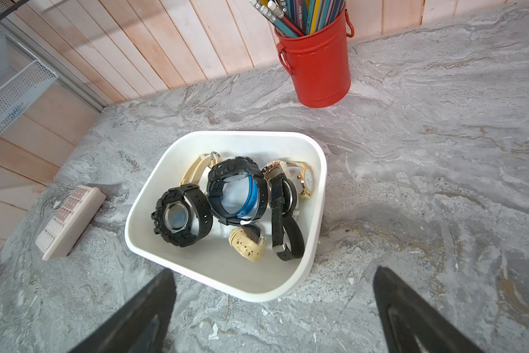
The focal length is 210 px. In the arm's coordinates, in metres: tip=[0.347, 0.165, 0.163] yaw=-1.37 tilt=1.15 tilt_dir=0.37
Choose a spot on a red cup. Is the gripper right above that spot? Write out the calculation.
Red cup: pixel (314, 60)
Going straight down, the gripper lands at: (334, 311)
Gap right in the picture ~ 0.027 m (measured parallel to the ground, though from here the point appears left of the landing spot)
Gap up in the picture ~ 0.258 m
Picture right, in the arm's axes = (cos(yaw), sin(yaw)) = (cos(-1.37), sin(-1.37)) = (0.199, -0.980)
Picture up, in the arm's axes = (-sin(yaw), cos(yaw)) = (0.980, 0.199)
Move = gap right * picture right + gap up * picture up = 0.027 * (0.199, -0.980) + 0.258 * (0.980, 0.199) = (0.258, 0.025) m
New position = tip + move = (0.347, 0.165) + (0.258, 0.025) = (0.605, 0.190) m
Distance to move = sqrt(0.258**2 + 0.025**2) = 0.259 m
Lined up (within 0.02 m)? 0.259 >= 0.02, so no
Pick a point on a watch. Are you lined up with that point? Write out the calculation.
Watch: pixel (182, 202)
Going straight down, the gripper lands at: (334, 311)
Gap right in the picture ~ -0.176 m
Gap up in the picture ~ 0.114 m
Picture right, in the arm's axes = (cos(yaw), sin(yaw)) = (cos(-1.37), sin(-1.37)) = (0.199, -0.980)
Picture up, in the arm's axes = (-sin(yaw), cos(yaw)) = (0.980, 0.199)
Move = gap right * picture right + gap up * picture up = -0.176 * (0.199, -0.980) + 0.114 * (0.980, 0.199) = (0.077, 0.195) m
New position = tip + move = (0.347, 0.165) + (0.077, 0.195) = (0.424, 0.360) m
Distance to move = sqrt(0.077**2 + 0.195**2) = 0.210 m
Lined up (within 0.02 m)? 0.210 >= 0.02, so no
